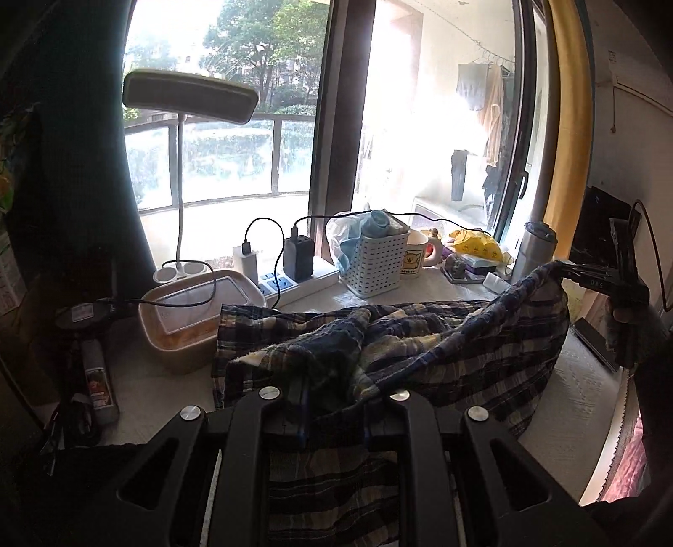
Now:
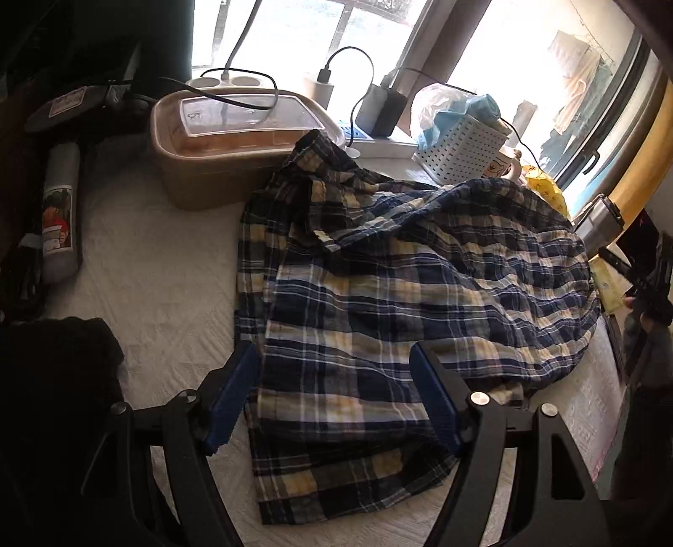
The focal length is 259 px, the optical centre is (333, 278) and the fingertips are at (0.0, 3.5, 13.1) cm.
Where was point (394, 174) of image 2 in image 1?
[321, 307]
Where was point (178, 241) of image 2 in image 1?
[177, 395]
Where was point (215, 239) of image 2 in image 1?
[199, 391]
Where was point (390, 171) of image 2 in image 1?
[318, 305]
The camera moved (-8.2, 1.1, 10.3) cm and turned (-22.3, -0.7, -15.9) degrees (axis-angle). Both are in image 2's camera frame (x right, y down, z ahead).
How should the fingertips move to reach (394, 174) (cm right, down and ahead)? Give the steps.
Same point in image 1: (321, 307)
Lens distortion: too large to triangulate
Estimated depth ≈ 30.7 cm
Right of the camera ≈ 7.8 cm
Down from the camera ≈ -13.3 cm
Offset = (right, down, depth) - fingertips = (7.8, -13.3, 30.7) - (0.0, 3.5, 13.1) = (7.8, -16.8, 17.6) cm
Between the fingers? no
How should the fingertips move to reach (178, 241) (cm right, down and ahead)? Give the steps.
Same point in image 1: (177, 395)
Lens distortion: too large to triangulate
Estimated depth ≈ 16.3 cm
Right of the camera ≈ -11.3 cm
Down from the camera ≈ -2.7 cm
Offset = (right, down, depth) - fingertips = (-11.3, -2.7, 16.3) - (0.0, 3.5, 13.1) = (-11.3, -6.2, 3.2) cm
Between the fingers? no
